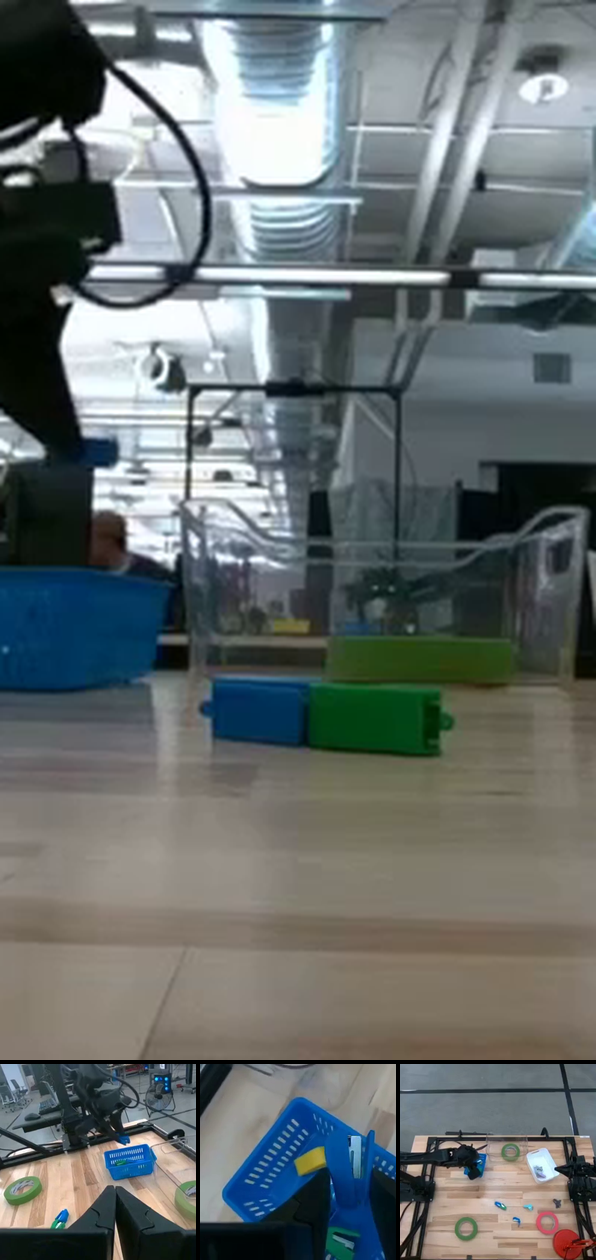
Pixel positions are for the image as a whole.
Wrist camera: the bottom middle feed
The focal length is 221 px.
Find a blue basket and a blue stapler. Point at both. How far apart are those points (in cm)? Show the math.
Blue basket: pixel (288, 1162), depth ~ 23.5 cm
Blue stapler: pixel (354, 1168), depth ~ 10.7 cm
Gap across the image ~ 5.8 cm
Depth gap = 23.5 - 10.7 = 12.8 cm
Straight-line distance = sqrt(gap across the image**2 + depth gap**2) = sqrt(5.8**2 + 12.8**2) = 14.1 cm
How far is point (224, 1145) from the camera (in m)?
0.27
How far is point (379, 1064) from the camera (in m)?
0.26
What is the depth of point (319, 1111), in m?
0.19
